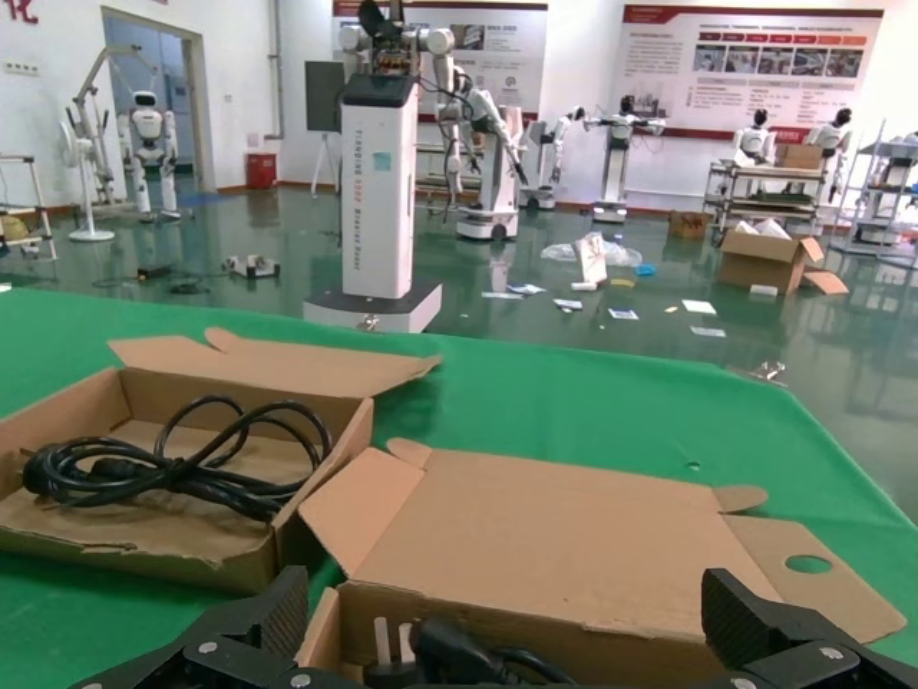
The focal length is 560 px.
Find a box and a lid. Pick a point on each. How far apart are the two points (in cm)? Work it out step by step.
Box: at (568, 563), depth ≈ 33.1 cm
Lid: at (169, 355), depth ≈ 58.7 cm
Gap across the image ≈ 38.9 cm
Depth gap = 58.7 − 33.1 = 25.6 cm
Distance = √(gap across the image² + depth gap²) = √(38.9² + 25.6²) = 46.6 cm
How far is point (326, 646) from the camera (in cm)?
26.5
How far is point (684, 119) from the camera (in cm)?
628.9
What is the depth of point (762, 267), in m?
4.18
